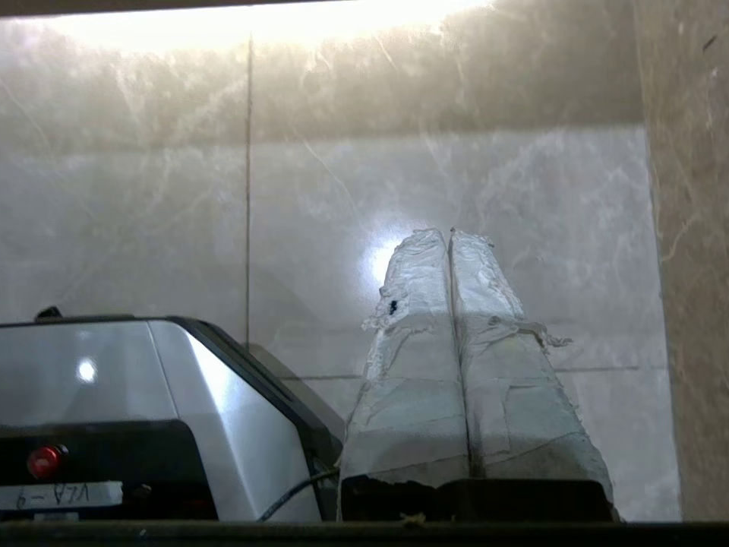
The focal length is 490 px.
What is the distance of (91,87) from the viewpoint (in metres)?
0.74

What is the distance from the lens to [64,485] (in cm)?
44.3

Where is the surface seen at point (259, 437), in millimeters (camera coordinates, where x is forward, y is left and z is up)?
(433, 90, -143)

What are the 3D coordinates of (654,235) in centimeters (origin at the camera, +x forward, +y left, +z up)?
(62.9, -39.3, 5.1)

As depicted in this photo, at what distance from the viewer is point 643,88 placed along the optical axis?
0.65m

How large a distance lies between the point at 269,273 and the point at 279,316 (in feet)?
0.20

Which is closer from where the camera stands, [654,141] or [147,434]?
[147,434]

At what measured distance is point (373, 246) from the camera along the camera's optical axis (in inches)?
26.47

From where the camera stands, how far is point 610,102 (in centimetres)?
66.2

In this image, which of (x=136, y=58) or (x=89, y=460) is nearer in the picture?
(x=89, y=460)

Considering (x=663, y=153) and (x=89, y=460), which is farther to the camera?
(x=663, y=153)

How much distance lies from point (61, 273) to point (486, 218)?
595 millimetres

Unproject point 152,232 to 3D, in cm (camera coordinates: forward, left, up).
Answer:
(70.9, 29.4, 5.8)

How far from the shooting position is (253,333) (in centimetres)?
68.0

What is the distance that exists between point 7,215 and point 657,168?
35.51 inches

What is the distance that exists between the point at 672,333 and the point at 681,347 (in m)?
0.03

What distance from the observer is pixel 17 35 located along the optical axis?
75.8cm

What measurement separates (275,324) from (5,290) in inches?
15.07

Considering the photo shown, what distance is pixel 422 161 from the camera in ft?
2.23

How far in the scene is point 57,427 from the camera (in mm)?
446

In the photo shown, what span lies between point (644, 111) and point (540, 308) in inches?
12.36
